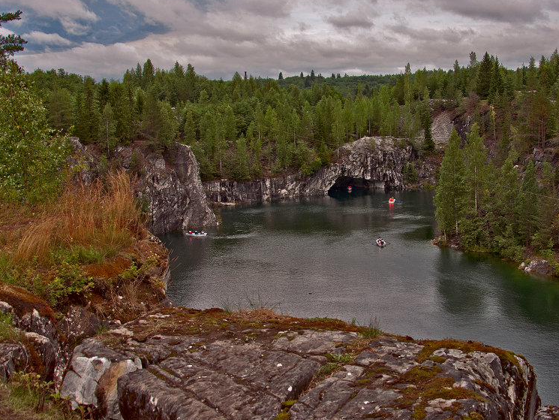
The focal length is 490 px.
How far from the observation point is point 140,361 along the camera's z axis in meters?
6.60

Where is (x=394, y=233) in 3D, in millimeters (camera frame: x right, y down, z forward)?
(16447, 3319, 67783)

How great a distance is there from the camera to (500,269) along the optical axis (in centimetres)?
5022

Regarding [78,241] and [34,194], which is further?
[34,194]

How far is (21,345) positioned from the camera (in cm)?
671

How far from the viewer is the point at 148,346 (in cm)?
704

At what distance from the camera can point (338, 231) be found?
7041 cm

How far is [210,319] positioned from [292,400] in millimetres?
3033

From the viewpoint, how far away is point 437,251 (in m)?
57.1

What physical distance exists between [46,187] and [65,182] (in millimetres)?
714

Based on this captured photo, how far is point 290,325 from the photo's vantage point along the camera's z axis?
7.99 m

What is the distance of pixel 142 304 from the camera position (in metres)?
9.38

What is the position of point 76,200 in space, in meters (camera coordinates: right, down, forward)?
(-4.30, -0.19, 11.17)

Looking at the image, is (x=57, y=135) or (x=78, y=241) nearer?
(x=78, y=241)

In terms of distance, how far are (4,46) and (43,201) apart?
22.6 metres

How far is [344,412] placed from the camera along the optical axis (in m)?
5.26

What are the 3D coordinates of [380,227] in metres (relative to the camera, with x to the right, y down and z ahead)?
(15.54, 2.63, 72.69)

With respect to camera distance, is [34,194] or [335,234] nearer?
[34,194]

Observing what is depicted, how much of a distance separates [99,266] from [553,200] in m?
57.3

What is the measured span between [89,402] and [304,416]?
2721 mm

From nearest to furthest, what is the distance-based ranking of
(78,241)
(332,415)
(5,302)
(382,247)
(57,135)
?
(332,415)
(5,302)
(78,241)
(57,135)
(382,247)

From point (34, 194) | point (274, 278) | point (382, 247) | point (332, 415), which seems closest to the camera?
point (332, 415)

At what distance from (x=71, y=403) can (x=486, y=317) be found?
36.2 m
